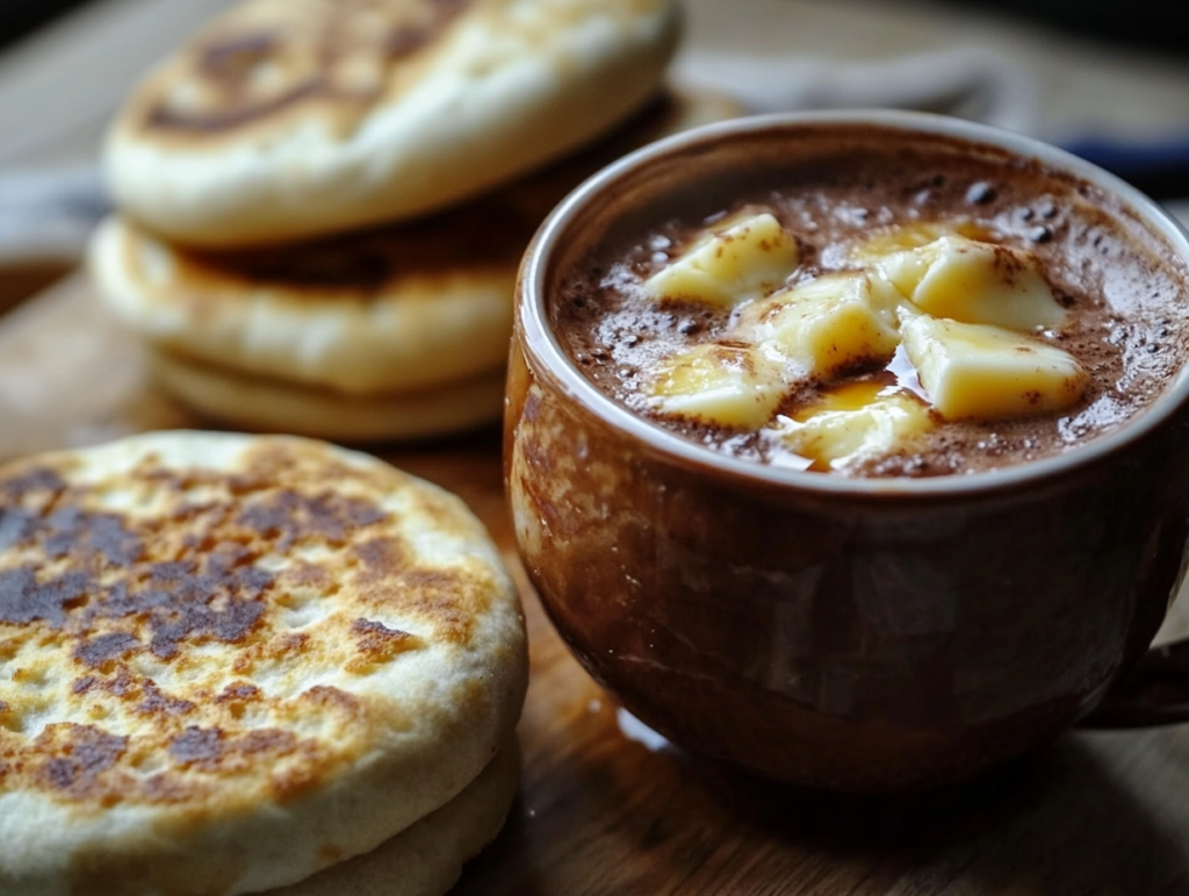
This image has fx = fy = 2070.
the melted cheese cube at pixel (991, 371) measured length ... 2.2 centimetres
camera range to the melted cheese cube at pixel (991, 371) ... 24.9 centimetres
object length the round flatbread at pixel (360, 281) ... 10.7 centimetres
